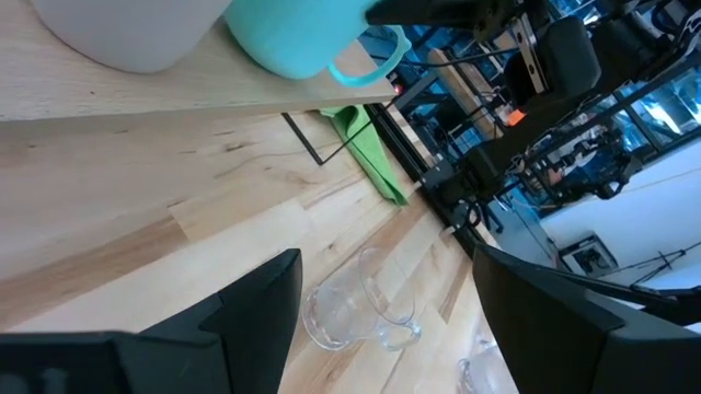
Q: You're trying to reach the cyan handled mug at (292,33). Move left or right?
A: Left.
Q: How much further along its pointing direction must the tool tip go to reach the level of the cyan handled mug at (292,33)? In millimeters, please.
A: About 139 millimetres.
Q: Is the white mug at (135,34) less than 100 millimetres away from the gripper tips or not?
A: No.
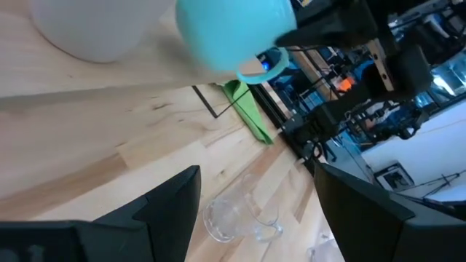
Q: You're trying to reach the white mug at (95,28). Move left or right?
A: Left.
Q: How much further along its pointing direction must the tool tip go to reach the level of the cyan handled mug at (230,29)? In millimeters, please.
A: About 124 millimetres.
